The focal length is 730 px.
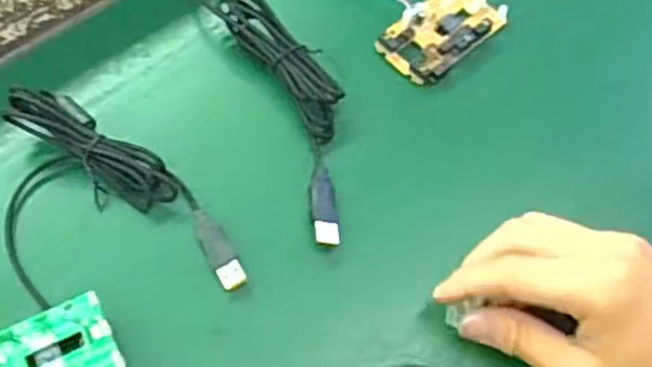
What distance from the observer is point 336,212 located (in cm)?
40.2

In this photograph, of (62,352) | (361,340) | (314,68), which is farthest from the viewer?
(314,68)

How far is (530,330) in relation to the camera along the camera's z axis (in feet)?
1.138

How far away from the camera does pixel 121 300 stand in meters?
0.371

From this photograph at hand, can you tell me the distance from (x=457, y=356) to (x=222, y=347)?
0.390 ft

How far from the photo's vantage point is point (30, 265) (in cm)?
37.8

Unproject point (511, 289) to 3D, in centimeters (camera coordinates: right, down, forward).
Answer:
(8.3, 4.8, 33.6)

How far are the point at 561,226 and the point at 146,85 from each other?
24.8cm

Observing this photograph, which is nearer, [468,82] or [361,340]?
[361,340]

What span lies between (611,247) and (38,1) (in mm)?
372

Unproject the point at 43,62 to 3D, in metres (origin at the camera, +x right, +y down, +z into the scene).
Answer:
(-0.174, -0.075, 0.439)

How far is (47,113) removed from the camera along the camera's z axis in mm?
398

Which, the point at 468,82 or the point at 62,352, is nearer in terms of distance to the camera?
the point at 62,352

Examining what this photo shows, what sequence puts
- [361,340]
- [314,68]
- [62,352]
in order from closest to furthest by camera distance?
[62,352]
[361,340]
[314,68]

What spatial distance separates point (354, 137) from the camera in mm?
434

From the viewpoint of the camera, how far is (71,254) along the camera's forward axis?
383 mm

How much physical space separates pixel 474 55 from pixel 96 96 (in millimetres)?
233

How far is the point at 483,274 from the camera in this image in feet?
1.140

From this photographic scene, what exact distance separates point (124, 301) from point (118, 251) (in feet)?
0.101

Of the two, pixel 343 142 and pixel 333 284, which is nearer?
pixel 333 284

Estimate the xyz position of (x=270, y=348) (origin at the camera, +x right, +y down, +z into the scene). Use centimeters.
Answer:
(-2.9, 8.4, 37.0)

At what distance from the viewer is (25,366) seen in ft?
1.103

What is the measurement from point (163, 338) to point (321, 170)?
0.128 metres
